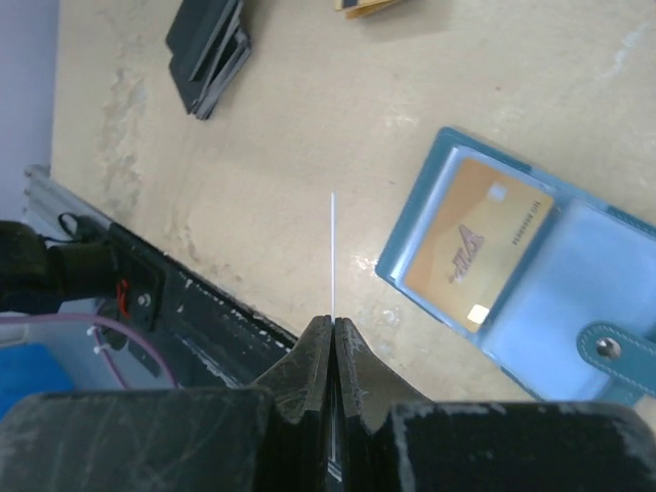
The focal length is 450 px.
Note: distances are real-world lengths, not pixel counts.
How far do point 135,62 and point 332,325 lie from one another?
0.464 metres

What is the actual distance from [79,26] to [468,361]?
23.62 inches

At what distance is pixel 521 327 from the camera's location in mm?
230

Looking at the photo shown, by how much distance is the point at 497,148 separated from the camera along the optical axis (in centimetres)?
24.6

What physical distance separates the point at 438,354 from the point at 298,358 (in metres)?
0.197

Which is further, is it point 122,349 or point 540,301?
point 122,349

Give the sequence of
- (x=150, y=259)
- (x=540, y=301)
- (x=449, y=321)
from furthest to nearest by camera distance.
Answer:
(x=150, y=259) → (x=449, y=321) → (x=540, y=301)

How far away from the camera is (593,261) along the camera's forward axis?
0.206m

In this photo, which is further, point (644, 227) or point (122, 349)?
point (122, 349)

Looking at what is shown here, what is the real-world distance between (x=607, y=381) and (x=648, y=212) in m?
0.082

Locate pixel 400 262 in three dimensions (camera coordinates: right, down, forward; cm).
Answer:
(4.5, 1.1, 27.5)

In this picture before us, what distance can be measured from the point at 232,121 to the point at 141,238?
19.7cm

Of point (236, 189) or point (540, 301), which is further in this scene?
point (236, 189)

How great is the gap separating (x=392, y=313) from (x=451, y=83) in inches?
5.84

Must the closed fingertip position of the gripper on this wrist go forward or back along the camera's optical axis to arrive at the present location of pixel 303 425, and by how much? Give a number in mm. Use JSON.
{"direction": "back", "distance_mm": 107}

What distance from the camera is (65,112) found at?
604mm

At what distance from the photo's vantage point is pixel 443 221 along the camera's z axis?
255mm

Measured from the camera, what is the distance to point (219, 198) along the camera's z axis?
406mm

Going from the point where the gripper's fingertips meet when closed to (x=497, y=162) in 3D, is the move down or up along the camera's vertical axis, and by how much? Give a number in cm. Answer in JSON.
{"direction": "up", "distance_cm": 7.3}

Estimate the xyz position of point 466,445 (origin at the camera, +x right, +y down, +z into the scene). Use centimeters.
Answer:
(1.0, 1.4, 3.1)

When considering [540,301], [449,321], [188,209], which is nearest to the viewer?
[540,301]

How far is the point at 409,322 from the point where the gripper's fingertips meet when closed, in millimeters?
152

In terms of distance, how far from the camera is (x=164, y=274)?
467 millimetres

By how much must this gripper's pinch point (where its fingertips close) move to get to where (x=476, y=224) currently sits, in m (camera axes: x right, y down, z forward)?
(0.079, -0.040, 0.095)

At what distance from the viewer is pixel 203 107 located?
394mm

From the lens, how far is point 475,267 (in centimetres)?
24.4

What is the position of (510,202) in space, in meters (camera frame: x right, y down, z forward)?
(0.096, -0.023, 0.231)
